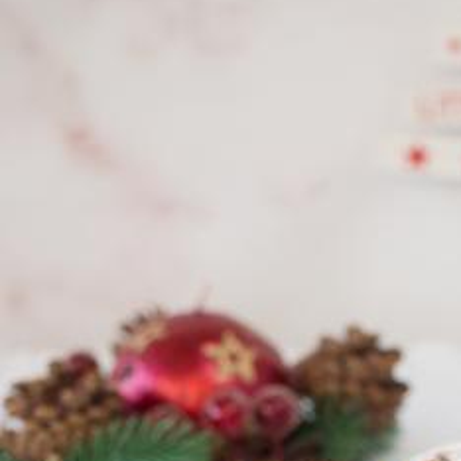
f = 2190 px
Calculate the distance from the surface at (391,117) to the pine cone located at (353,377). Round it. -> About 11 inches, straight-line.
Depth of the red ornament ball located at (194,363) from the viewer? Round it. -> It's about 35 inches away.
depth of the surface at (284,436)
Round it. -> Maybe 34 inches.
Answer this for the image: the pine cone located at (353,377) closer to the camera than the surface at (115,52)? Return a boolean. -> True
